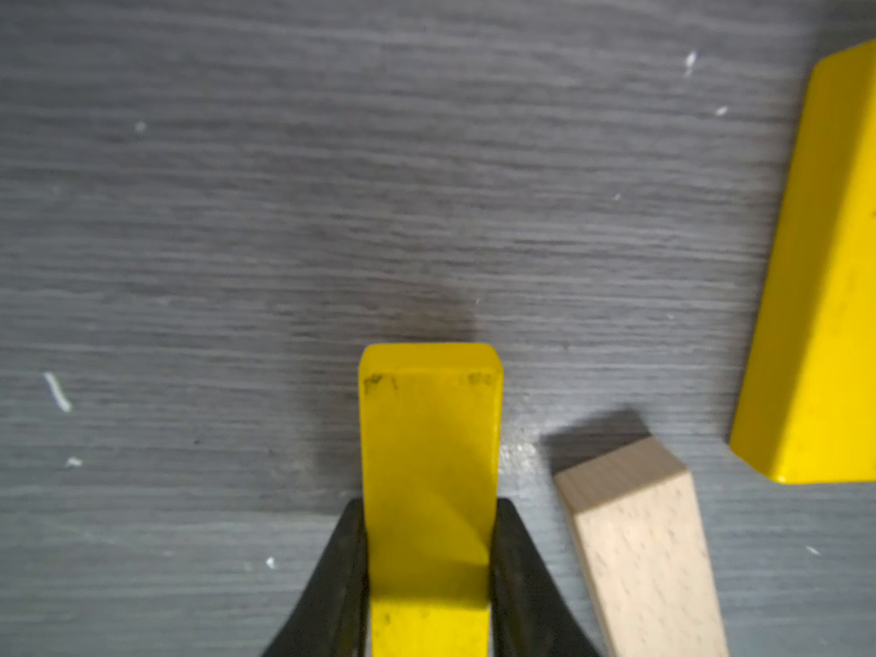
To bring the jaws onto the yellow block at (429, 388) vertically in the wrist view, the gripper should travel 4.4 cm up.
